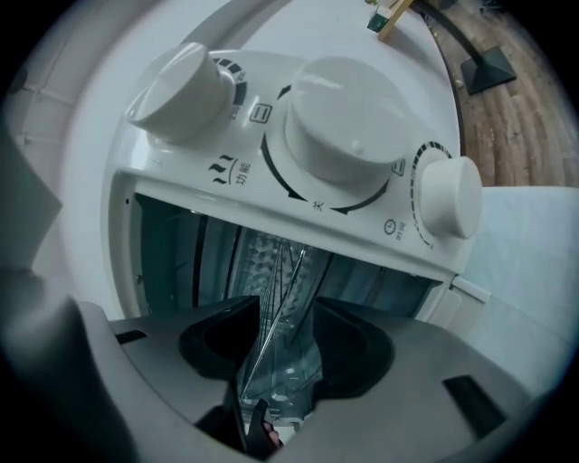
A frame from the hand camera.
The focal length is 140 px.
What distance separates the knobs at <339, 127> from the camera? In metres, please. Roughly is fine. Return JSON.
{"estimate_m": 0.02}
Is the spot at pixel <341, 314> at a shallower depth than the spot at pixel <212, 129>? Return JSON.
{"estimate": false}
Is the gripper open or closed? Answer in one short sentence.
The gripper is open, with a gap between its fingers.
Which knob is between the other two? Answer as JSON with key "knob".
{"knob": "the largest white knob"}
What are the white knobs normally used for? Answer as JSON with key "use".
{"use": "adjusting the appliance's settings"}
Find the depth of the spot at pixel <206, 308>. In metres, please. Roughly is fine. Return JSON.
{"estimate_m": 0.06}
